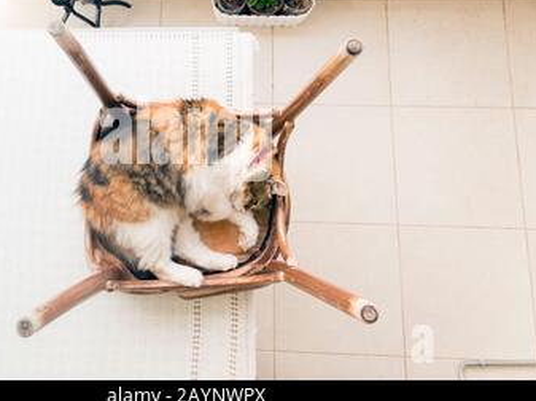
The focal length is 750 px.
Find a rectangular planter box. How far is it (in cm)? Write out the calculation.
Location: (261, 18)
Edges: (213, 15), (312, 10)
Size in the image = √((312 - 213)² + (15 - 10)²) = 99 px
Actual size ≈ 28.6 cm
Depth = focal length × actual size / size in the image = 750 × 28.6 / 99 = 216.7 cm
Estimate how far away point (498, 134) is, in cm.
215.2
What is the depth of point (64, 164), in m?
1.578
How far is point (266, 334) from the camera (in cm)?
204.9
